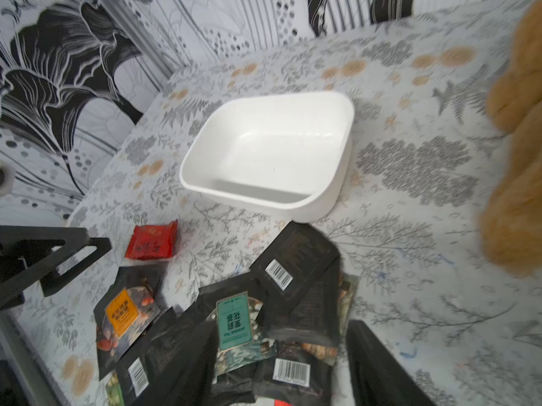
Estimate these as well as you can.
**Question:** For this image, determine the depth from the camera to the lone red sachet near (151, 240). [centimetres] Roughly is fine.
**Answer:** Roughly 37 cm from the viewpoint.

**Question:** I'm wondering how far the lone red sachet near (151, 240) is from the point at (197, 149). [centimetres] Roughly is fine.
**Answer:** 15 cm or so.

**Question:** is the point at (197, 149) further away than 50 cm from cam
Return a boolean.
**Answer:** False

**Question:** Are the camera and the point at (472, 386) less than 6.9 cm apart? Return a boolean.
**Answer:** False

